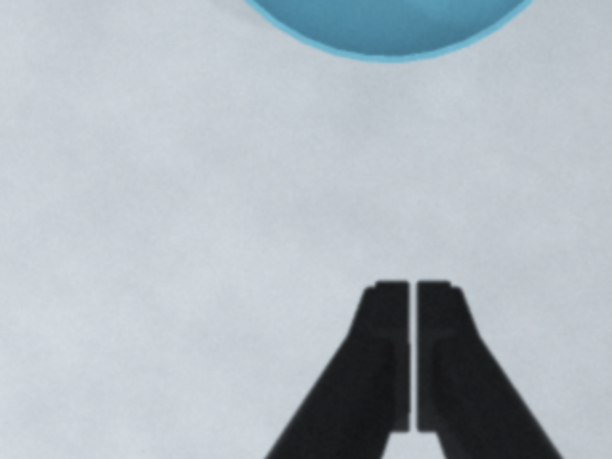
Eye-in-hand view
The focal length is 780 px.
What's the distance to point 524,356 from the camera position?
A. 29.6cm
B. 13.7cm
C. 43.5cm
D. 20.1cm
C. 43.5cm
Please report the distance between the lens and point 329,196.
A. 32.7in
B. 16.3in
B. 16.3in
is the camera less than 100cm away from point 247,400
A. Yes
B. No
A. Yes
